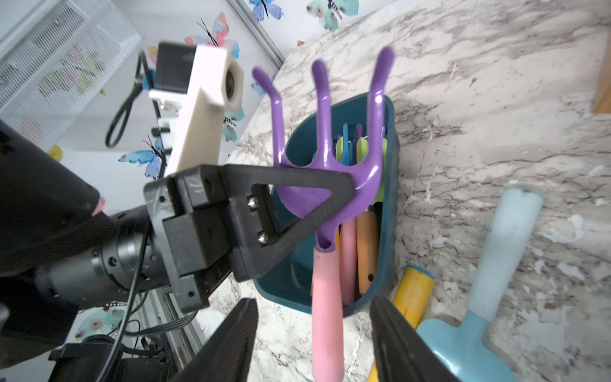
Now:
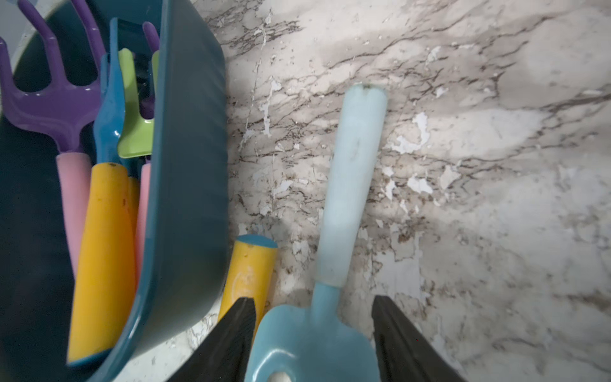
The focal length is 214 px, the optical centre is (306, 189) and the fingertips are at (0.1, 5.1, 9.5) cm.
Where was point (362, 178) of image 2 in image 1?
[515, 253]
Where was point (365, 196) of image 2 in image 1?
[515, 266]
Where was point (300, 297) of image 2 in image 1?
[448, 320]
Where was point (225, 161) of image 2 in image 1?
[396, 213]
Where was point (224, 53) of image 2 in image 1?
[399, 141]
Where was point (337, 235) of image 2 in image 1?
[488, 285]
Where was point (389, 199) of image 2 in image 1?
[537, 273]
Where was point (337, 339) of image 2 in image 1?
[482, 357]
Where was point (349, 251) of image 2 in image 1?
[497, 300]
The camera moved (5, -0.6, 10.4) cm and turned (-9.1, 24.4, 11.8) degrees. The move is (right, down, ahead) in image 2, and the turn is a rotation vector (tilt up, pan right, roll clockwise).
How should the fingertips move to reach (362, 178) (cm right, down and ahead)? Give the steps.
Match in image 1: (515, 253)
Lens distortion: small
With the camera's turn undone = (515, 253) rotated by (9.1, -24.4, -11.8) degrees = (385, 182)
Parallax in x = 385 - 362 = 23 px
Pixels from centre = 385 - 306 = 79 px
Depth = (focal length * move right - pixels from centre * move ahead) / parallax = (214 * 5 - 79 * 10.4) / 23 = (1070 - 821.6) / 23 = 248.4 / 23 = 10.8 cm
Right of the camera = (x - centre x) * depth / focal length = (362 - 306) * 10.8 / 214 = 2.8 cm
Down from the camera = (y - centre y) * depth / focal length = (178 - 189) * 10.8 / 214 = -0.6 cm
Offset = (right, down, depth) - fingertips = (2.8, -0.6, 10.8) - (0.1, 5.1, 9.5) = (2.7, -5.7, 1.3) cm
If I closed now, would that point be between the fingertips? no
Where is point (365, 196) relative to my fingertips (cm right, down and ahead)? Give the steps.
Match in image 1: (515, 266)
Lens distortion: small
With the camera's turn undone = (515, 266) rotated by (9.1, -24.4, -11.8) degrees = (386, 191)
Parallax in x = 386 - 365 = 21 px
Pixels from centre = 386 - 306 = 80 px
Depth = (focal length * move right - pixels from centre * move ahead) / parallax = (214 * 5 - 80 * 10.4) / 21 = (1070 - 832) / 21 = 238 / 21 = 11.3 cm
Right of the camera = (x - centre x) * depth / focal length = (365 - 306) * 11.3 / 214 = 3.1 cm
Down from the camera = (y - centre y) * depth / focal length = (196 - 189) * 11.3 / 214 = 0.4 cm
Offset = (right, down, depth) - fingertips = (3.1, 0.4, 11.3) - (0.1, 5.1, 9.5) = (3.0, -4.7, 1.8) cm
If I closed now, would that point be between the fingertips? no
